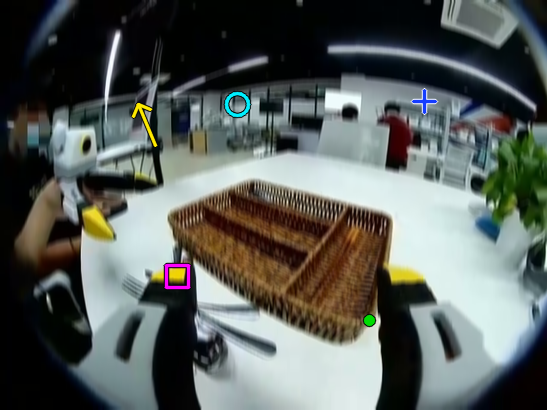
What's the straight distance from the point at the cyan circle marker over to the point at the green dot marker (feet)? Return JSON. {"value_ft": 20.0}
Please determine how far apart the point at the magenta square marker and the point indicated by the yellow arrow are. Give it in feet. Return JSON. {"value_ft": 2.8}
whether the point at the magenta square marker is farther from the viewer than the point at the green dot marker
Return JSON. {"value": false}
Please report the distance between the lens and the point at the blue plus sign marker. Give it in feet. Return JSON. {"value_ft": 8.6}
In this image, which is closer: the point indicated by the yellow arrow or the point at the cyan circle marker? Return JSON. {"value": "point indicated by the yellow arrow"}
